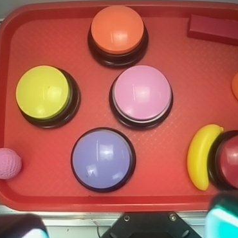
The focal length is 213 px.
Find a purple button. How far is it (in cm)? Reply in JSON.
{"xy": [103, 159], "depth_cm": 25.3}
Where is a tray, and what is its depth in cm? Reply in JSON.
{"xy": [193, 64], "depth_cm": 30.4}
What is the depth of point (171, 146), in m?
0.293
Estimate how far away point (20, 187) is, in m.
0.285
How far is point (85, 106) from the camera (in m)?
0.295
